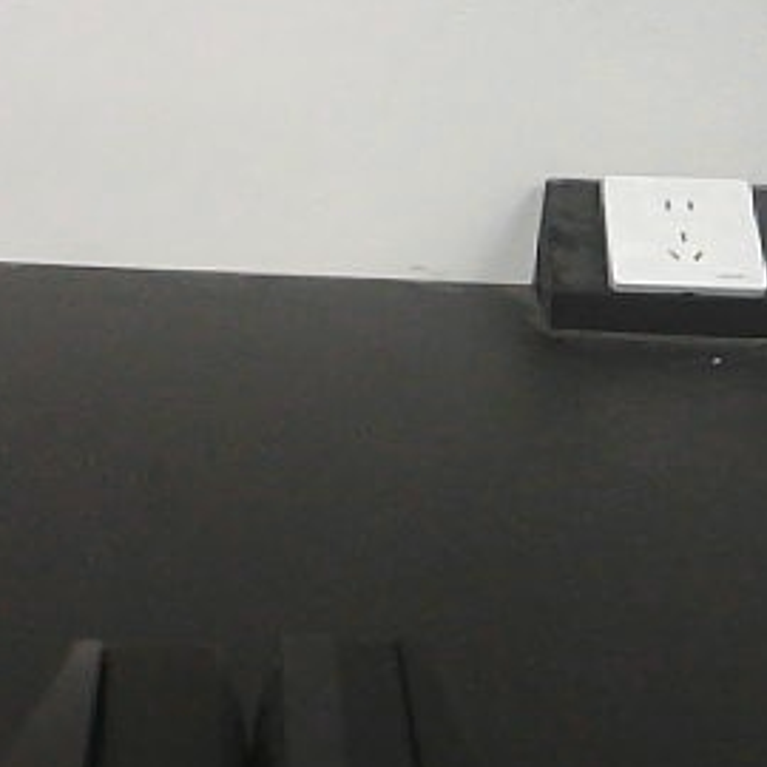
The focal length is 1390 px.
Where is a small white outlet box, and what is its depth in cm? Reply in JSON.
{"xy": [677, 231], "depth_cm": 79.3}
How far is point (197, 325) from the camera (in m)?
0.771
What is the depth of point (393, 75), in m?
0.813
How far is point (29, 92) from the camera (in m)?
0.824
